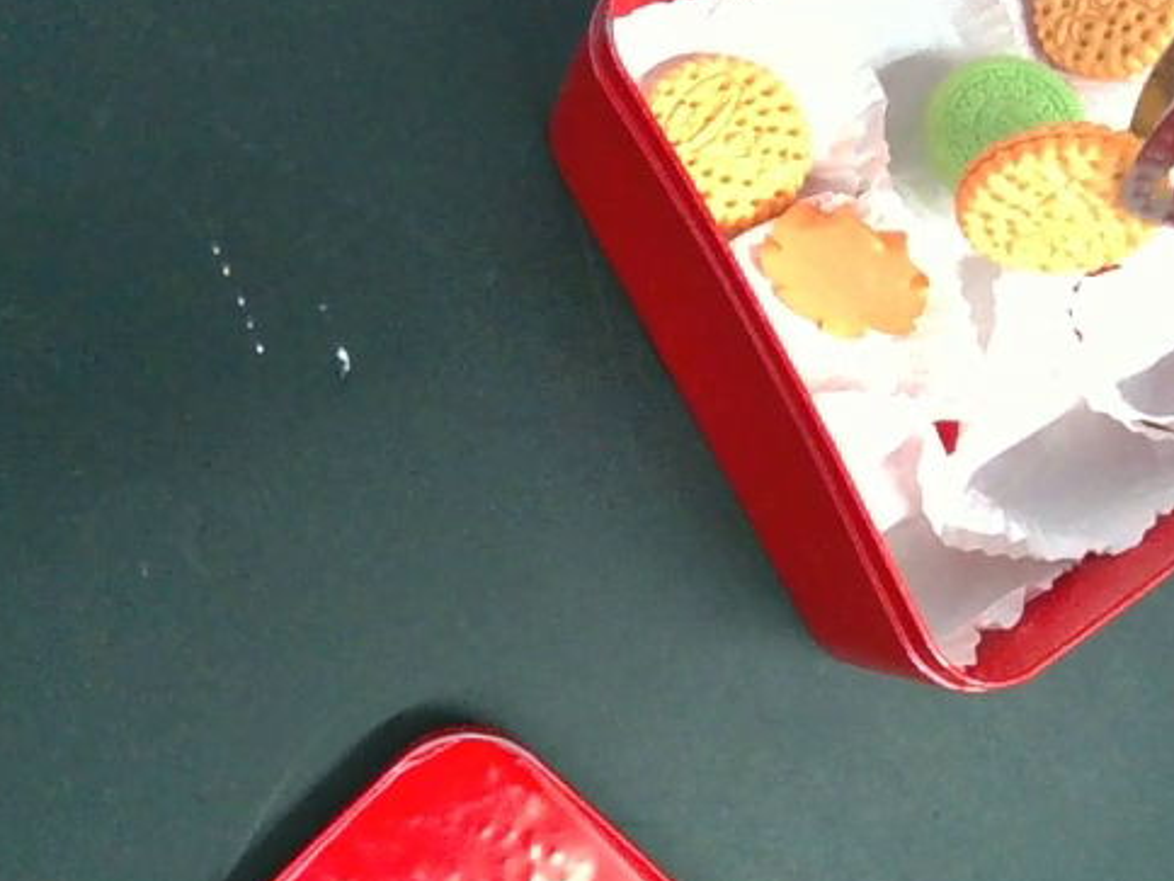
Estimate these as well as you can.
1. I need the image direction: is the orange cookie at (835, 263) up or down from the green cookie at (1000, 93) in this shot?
down
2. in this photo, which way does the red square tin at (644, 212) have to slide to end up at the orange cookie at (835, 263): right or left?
right
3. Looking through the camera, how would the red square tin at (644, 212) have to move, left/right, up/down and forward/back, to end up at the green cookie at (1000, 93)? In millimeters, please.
97 millimetres to the right, then 41 millimetres up, then 38 millimetres forward
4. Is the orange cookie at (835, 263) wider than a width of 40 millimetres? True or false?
false
